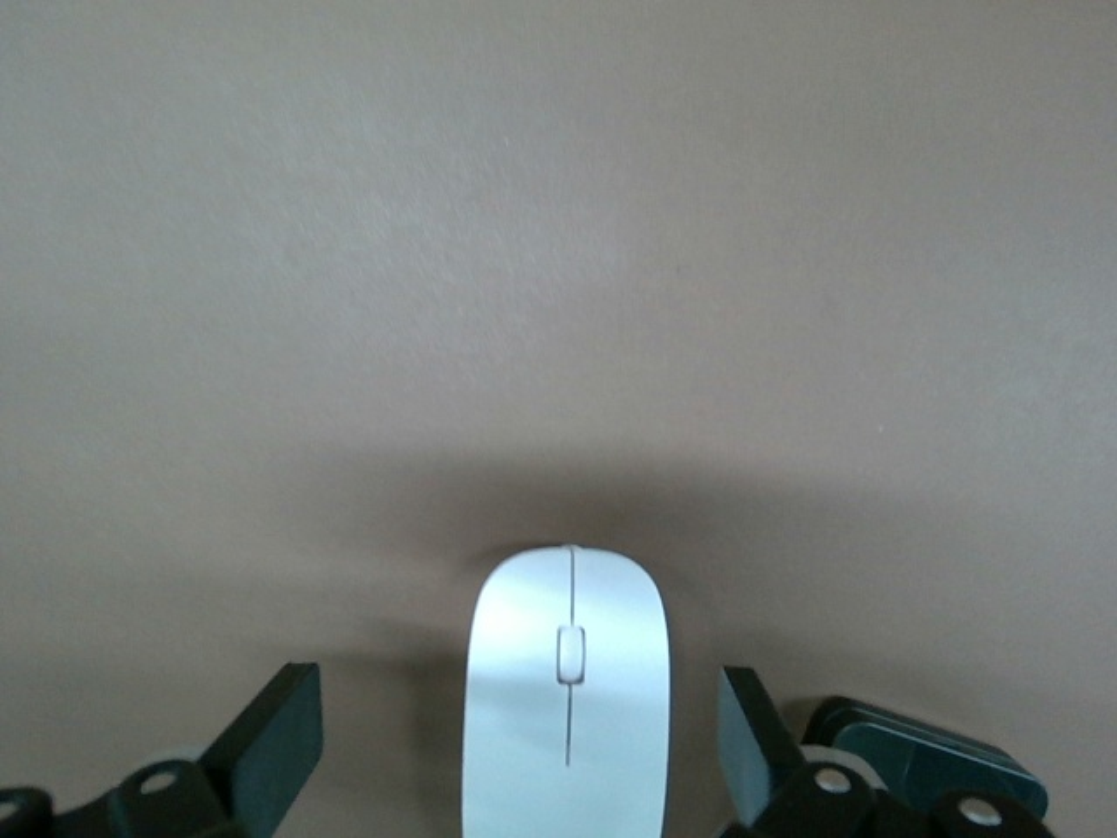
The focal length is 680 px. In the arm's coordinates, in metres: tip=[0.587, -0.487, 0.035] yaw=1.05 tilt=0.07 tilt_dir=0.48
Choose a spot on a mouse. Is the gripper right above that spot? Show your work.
Mouse: pixel (568, 690)
Where the gripper would land: (522, 632)
Offset right in the picture ≈ 0.013 m
Offset up in the picture ≈ -0.017 m
Picture right, in the arm's axes = (cos(yaw), sin(yaw)) = (cos(1.05), sin(1.05)) = (0.498, 0.867)
Picture up, in the arm's axes = (-sin(yaw), cos(yaw)) = (-0.867, 0.498)
Move = offset right × picture right + offset up × picture up = 0.013 × (0.498, 0.867) + (-0.017) × (-0.867, 0.498) = (0.021, 0.003) m
Target = tip + move = (0.587, -0.487) + (0.021, 0.003) = (0.608, -0.484) m
Distance to move = √(0.021² + 0.003²) = 0.021 m
Lined up (within 0.02 m)? 0.021 ≥ 0.02, so no
